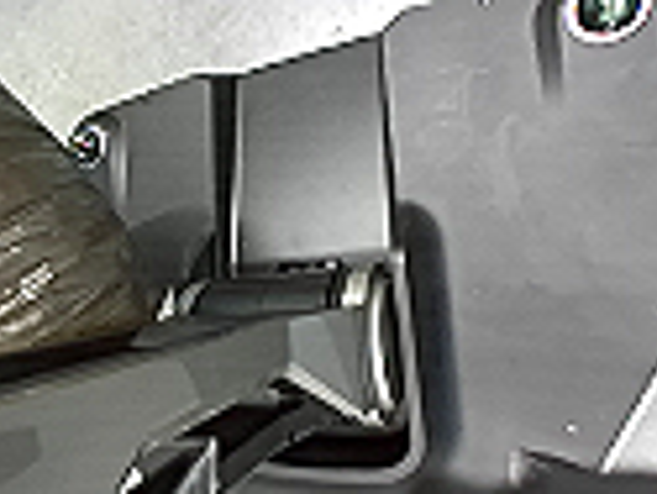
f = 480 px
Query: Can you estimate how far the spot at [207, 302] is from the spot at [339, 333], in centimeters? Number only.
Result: 11.4
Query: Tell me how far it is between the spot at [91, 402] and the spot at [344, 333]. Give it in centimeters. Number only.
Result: 19.4
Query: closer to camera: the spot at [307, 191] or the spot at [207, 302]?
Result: spot at [207, 302]
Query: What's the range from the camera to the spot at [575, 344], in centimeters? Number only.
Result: 36.2
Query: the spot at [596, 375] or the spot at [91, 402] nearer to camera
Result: spot at [91, 402]
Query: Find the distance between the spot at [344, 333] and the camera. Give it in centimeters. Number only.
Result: 33.2
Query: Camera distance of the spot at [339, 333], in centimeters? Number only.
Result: 32.9
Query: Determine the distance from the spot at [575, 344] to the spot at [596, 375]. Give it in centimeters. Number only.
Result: 2.5
